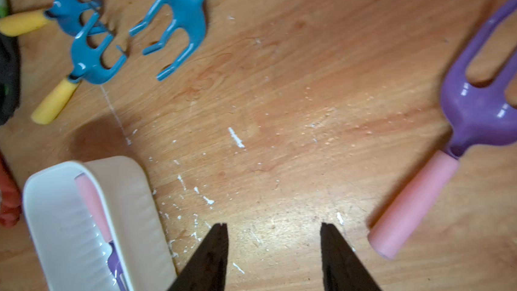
Could you estimate how far the white storage box is from the camera?
304 mm

Measure longest side of the pink handle @ (408,209).
100 mm

